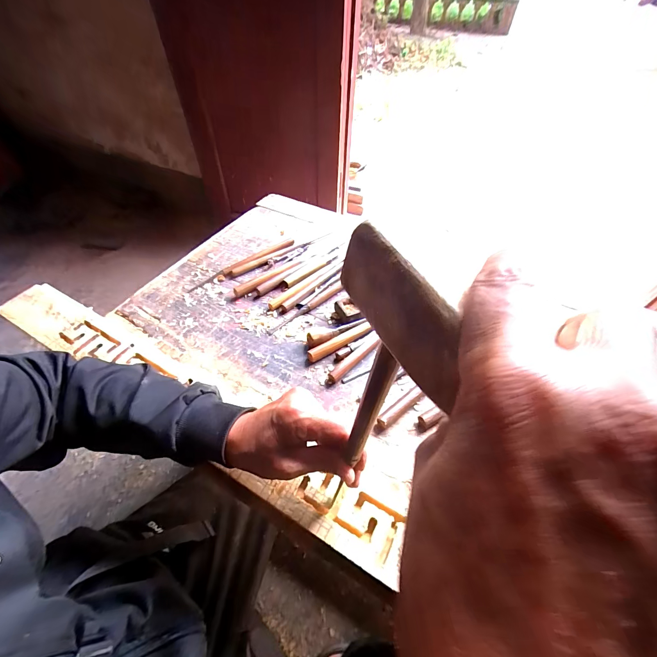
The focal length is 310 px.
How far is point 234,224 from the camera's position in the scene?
728 mm

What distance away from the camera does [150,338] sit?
0.520 metres

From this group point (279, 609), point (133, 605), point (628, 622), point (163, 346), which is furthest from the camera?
point (279, 609)

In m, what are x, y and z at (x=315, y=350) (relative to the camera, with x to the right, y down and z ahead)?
(-0.021, 0.035, 0.487)

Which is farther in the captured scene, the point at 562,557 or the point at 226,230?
the point at 226,230

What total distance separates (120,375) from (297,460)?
0.234 metres

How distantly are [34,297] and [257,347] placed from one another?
399 millimetres

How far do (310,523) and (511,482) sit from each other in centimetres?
31.3

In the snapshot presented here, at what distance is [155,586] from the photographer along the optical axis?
0.330 m

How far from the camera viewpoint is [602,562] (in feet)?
0.202

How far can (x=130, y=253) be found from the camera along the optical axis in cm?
154.5

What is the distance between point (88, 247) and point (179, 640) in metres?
1.796

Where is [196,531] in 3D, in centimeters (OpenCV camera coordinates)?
(-19.4, 29.8, 45.3)

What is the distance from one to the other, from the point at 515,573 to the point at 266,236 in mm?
718

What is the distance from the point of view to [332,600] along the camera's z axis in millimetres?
667

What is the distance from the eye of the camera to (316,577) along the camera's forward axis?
0.689m

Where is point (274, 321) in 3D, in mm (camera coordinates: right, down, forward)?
(-97, -12, 548)

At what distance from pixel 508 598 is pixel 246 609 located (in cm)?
47.7

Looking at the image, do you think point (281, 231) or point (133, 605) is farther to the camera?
point (281, 231)

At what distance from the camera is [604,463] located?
0.065 m

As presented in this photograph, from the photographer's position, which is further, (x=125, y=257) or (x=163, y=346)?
(x=125, y=257)

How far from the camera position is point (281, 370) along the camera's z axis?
0.486m

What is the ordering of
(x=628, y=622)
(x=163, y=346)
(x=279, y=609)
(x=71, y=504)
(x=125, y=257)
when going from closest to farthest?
(x=628, y=622)
(x=163, y=346)
(x=279, y=609)
(x=71, y=504)
(x=125, y=257)
